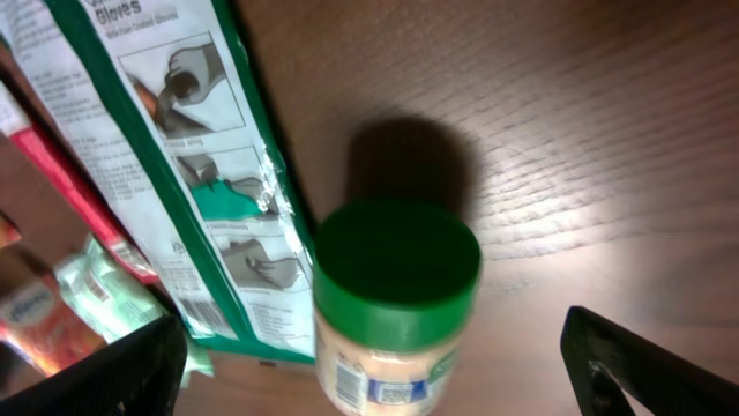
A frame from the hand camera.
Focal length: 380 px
Using column numbers that increase to the right, is the column of the jar the smaller number compared with the glove packet at [173, 150]?
a) no b) yes
=> a
Assuming the glove packet at [173, 150] and the jar were identical in real size, which would cover more pixels, the jar or the glove packet at [173, 150]?
a) the jar b) the glove packet
=> a
Trading the positions of the jar and the glove packet at [173, 150], which of them, the jar or the glove packet at [173, 150], moves to the right?
a) the jar b) the glove packet
=> b
In top-left-origin pixel coordinates, is the y of the glove packet at [173, 150] minus the y of the jar negative or positive?
a) positive b) negative
=> b
Towing the glove packet at [173, 150] and the jar away from the lens together, is the glove packet at [173, 150] the trailing one?
a) yes b) no
=> b
